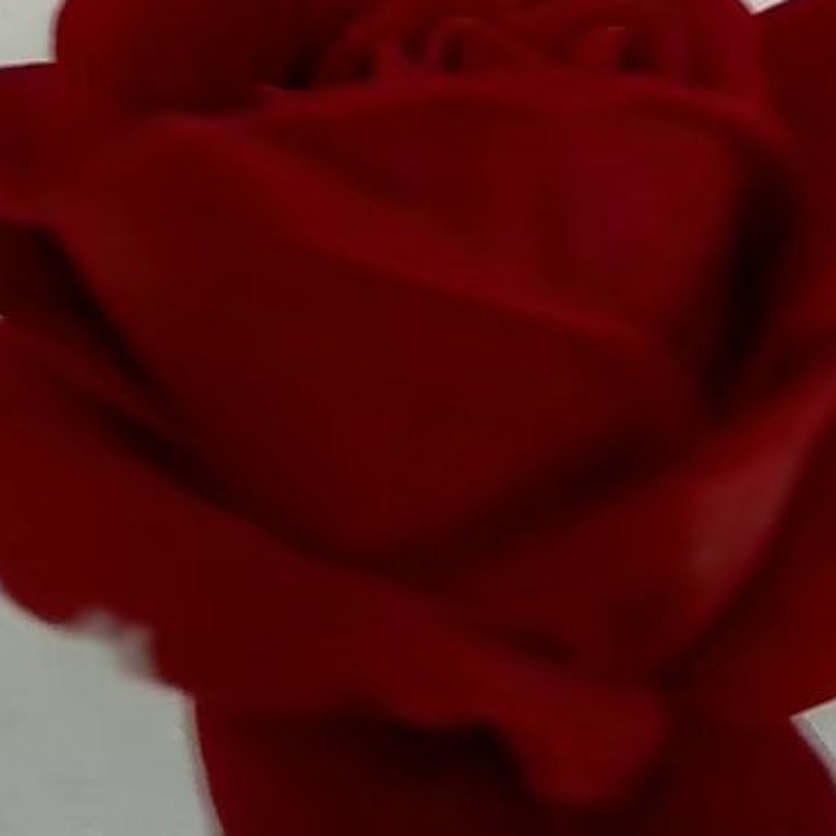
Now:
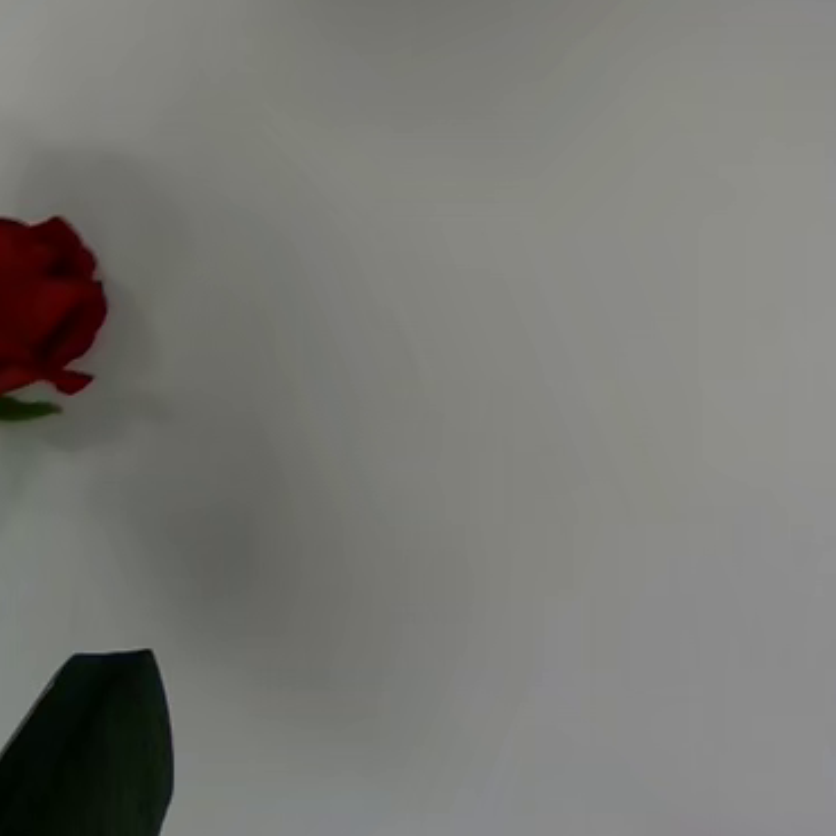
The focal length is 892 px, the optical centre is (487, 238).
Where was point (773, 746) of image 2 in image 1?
out of view
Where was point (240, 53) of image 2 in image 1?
out of view
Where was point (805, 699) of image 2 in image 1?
out of view
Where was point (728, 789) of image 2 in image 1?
out of view
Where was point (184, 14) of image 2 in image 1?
out of view
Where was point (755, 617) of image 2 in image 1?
out of view
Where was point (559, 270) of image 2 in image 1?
out of view
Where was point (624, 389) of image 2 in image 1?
out of view
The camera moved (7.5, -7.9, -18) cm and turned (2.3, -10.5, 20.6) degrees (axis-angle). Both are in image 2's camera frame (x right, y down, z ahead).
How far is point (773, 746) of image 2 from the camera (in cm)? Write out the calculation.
In image 1: out of view, so can't triangulate
Estimated depth ≈ 24.3 cm
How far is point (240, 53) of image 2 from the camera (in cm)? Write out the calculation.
In image 1: out of view, so can't triangulate
Estimated depth ≈ 30.8 cm
